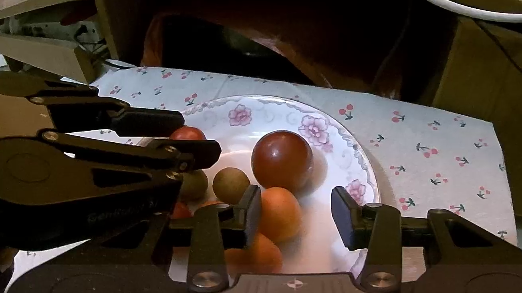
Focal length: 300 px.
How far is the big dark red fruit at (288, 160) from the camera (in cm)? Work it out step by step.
Real size ~ 4.0 cm
Opposite edges: (251, 155), (313, 164)
Size in the image = sqrt((313 - 251)**2 + (164 - 155)**2) = 63 px
Distance = focal length * real size / size in the image = 300 * 4.0 / 63 = 19.0 cm
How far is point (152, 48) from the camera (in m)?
0.359
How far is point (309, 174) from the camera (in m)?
0.194
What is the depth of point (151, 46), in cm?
35.8
